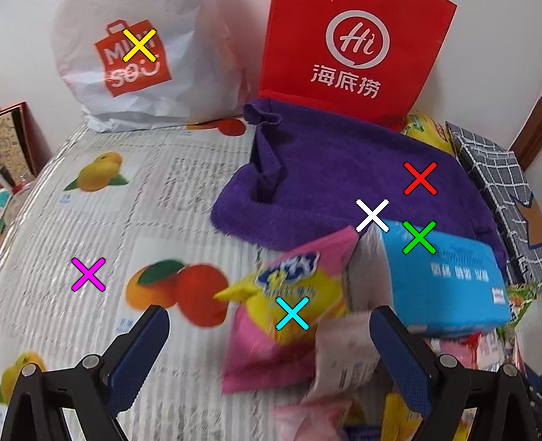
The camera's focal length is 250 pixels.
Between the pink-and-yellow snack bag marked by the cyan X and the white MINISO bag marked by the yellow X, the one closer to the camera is the pink-and-yellow snack bag.
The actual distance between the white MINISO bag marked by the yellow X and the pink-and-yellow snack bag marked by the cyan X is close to 12.1 inches.
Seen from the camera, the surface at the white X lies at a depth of 10.2 inches.
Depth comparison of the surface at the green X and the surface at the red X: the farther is the surface at the red X.
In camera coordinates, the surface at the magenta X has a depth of 6.7 inches.
